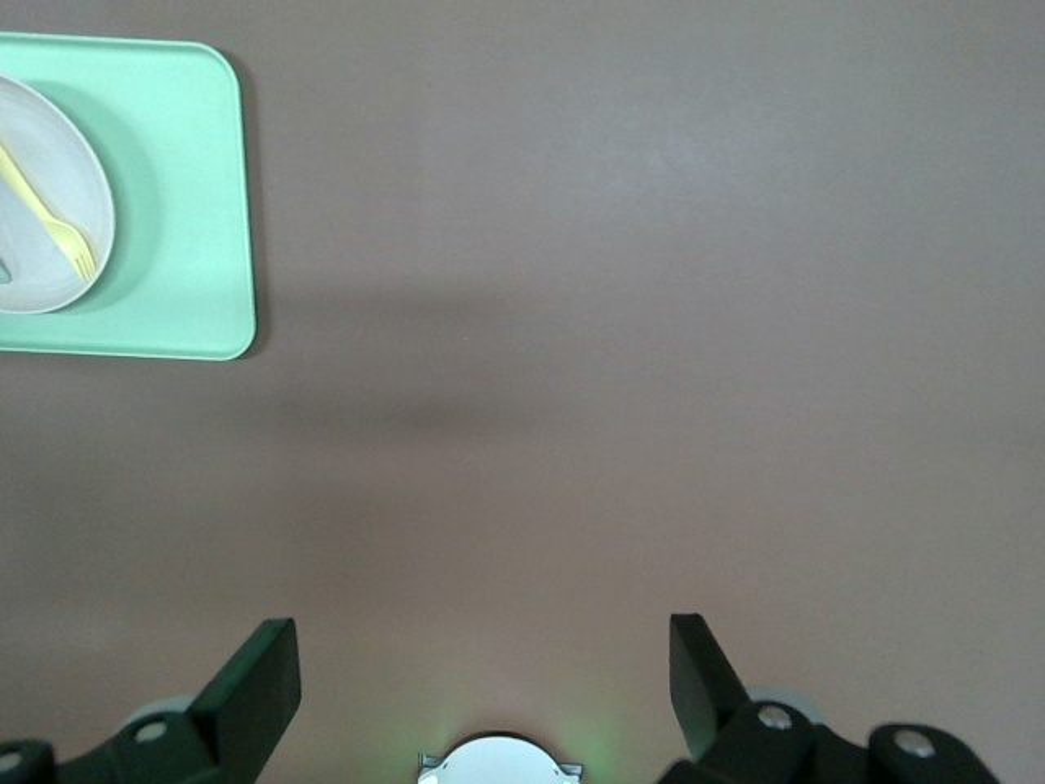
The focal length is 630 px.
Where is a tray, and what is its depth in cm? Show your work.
Pixel: (182, 214)
Edge pixels: (128, 40), (128, 355)
Size in the image = 355 - 40 = 315 px
Physical size ~ 27.1 cm
Distance from the camera = focal length * physical size / size in the image = 630 * 27.1 / 315 = 54.2 cm
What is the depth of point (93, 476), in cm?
63.4
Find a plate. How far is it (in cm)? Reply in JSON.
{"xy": [41, 263], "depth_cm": 57.0}
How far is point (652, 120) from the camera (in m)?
0.52
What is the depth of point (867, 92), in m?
0.51
